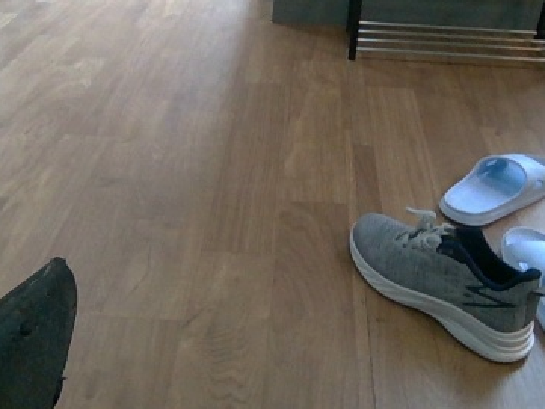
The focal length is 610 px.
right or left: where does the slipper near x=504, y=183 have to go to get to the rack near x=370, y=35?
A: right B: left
B
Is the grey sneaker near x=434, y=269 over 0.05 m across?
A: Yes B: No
A
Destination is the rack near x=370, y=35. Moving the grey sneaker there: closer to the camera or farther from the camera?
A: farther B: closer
A
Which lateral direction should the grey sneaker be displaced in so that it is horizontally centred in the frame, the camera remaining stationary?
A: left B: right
A
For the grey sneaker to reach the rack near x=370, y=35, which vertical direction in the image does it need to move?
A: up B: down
A
